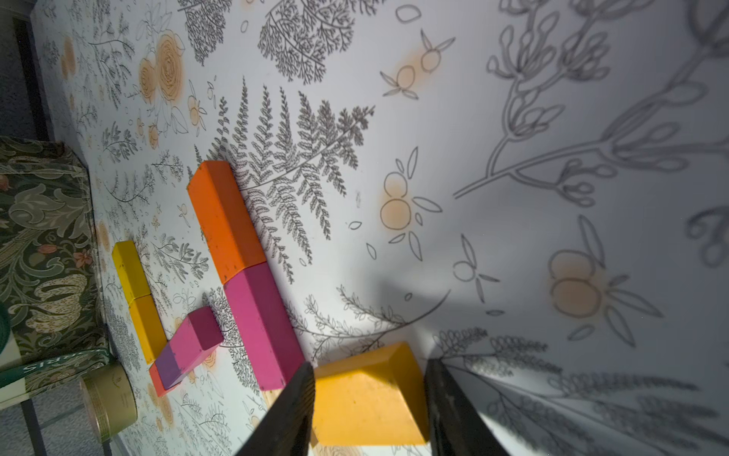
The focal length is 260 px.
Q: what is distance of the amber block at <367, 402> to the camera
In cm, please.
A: about 9.8cm
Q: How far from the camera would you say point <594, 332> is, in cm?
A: about 6.9cm
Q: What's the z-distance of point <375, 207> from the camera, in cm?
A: about 10.1cm
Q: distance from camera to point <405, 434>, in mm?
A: about 91mm
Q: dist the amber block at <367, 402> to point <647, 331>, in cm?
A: about 8.7cm
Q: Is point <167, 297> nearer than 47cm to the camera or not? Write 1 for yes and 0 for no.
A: 1
